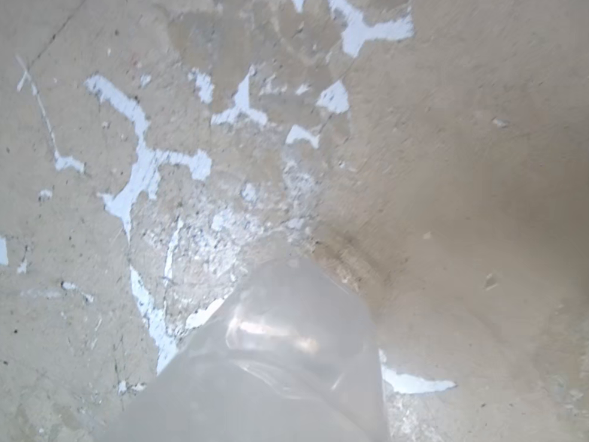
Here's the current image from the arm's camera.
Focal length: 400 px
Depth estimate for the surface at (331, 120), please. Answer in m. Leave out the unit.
0.198

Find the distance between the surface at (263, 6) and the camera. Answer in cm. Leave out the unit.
20.3

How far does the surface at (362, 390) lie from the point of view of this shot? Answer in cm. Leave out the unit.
19.8

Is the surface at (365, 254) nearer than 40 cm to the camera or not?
Yep.

